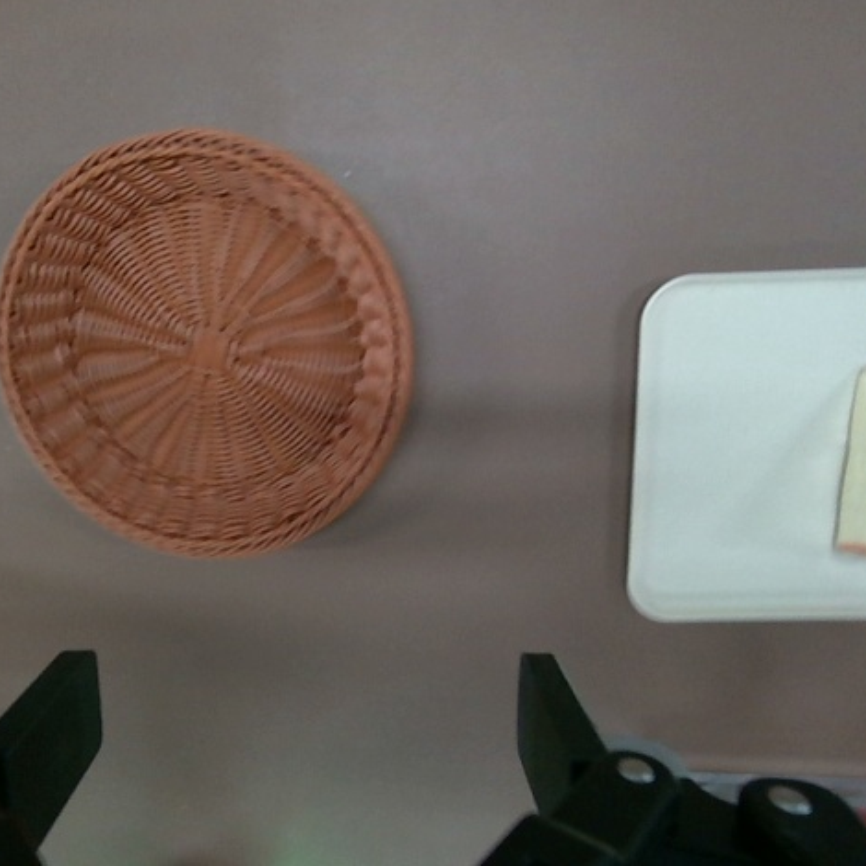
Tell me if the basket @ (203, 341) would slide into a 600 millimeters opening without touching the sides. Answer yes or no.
yes
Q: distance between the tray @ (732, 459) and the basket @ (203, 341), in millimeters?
Roughly 405 millimeters.
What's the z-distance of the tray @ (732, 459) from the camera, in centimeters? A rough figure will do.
About 54 centimeters from the camera.
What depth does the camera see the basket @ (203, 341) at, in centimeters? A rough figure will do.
About 53 centimeters.
